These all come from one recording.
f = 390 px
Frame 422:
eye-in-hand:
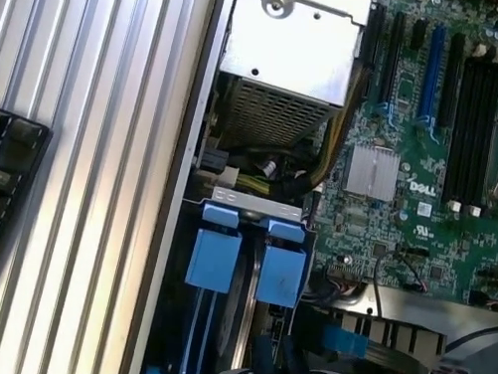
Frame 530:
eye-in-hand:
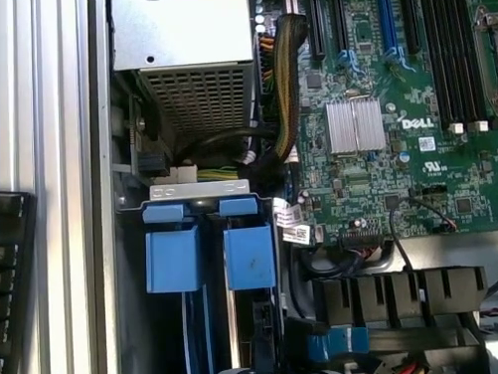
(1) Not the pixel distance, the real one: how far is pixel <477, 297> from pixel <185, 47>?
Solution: about 0.211 metres
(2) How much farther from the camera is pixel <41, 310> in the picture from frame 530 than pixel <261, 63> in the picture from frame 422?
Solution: 0.132 metres
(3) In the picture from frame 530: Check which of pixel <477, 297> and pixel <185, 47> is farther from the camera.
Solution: pixel <477, 297>
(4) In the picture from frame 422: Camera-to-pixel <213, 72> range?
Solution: about 0.173 metres
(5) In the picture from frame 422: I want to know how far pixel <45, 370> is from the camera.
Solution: about 0.306 metres
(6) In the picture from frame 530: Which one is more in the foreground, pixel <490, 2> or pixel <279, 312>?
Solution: pixel <279, 312>
